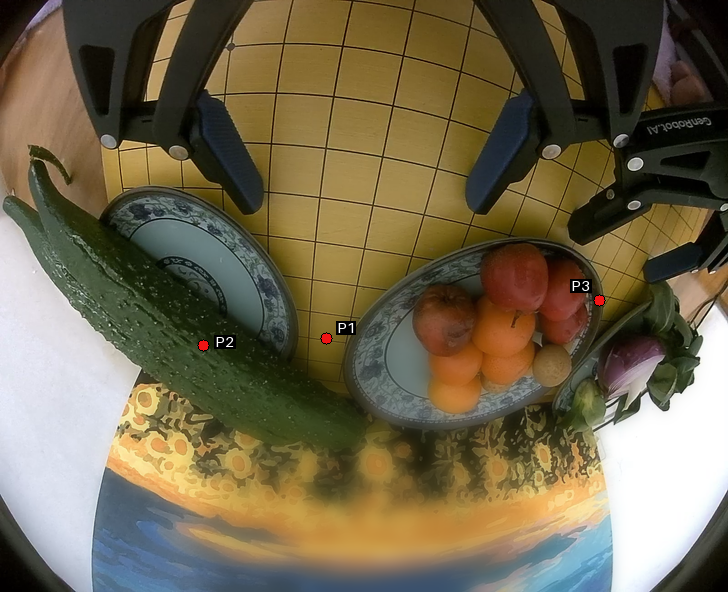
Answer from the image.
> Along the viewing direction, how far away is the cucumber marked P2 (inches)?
about 4.5 inches
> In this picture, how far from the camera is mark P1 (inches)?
about 6.8 inches
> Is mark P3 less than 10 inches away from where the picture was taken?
yes
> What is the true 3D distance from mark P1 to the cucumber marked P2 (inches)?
about 3.1 inches
